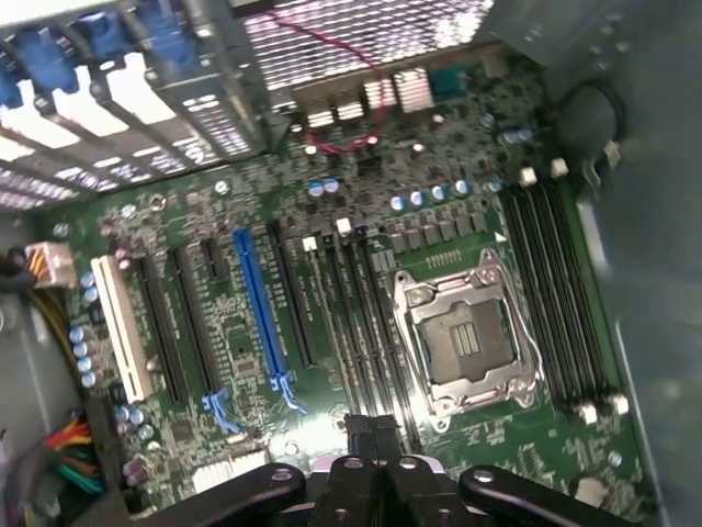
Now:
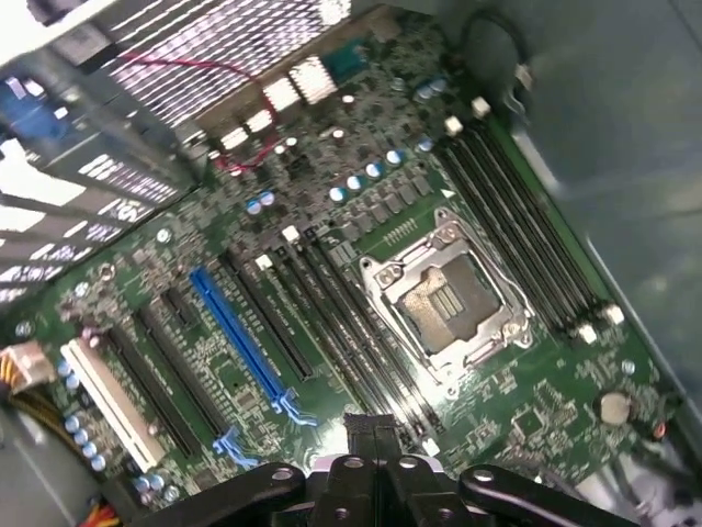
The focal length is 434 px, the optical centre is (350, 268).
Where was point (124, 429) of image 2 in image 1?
[124, 356]
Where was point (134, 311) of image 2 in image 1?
[170, 248]
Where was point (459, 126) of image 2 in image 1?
[533, 179]
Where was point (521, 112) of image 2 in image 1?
[596, 185]
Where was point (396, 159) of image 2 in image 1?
[463, 190]
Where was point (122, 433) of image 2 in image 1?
[121, 358]
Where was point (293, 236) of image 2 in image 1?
[344, 229]
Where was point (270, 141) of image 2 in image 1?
[351, 132]
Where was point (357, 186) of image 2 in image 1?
[418, 202]
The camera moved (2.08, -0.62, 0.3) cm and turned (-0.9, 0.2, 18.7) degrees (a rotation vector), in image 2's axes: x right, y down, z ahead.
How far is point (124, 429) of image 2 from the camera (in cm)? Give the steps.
Same point in image 1: (124, 356)
Lens distortion: small
Corrected for the turn = (124, 356) rotated by (0.9, -0.2, -18.7) degrees = (162, 417)
Parallax in x = 162 - 124 = 38 px
Pixels from centre = 162 - 350 = -188 px
Depth = (focal length * move right - pixels from centre * move ahead) / parallax = (434 * 2.08 - (-188) * 0.3) / 38 = (902.72 - (-56.4)) / 38 = 959.12 / 38 = 25.2 cm
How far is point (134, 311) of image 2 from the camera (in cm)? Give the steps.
Same point in image 1: (170, 248)
Lens distortion: small
Corrected for the turn = (170, 248) rotated by (0.9, -0.2, -18.7) degrees = (170, 300)
Parallax in x = 170 - 134 = 36 px
Pixels from centre = 170 - 350 = -180 px
Depth = (focal length * move right - pixels from centre * move ahead) / parallax = (434 * 2.08 - (-180) * 0.3) / 36 = (902.72 - (-54)) / 36 = 956.72 / 36 = 26.6 cm
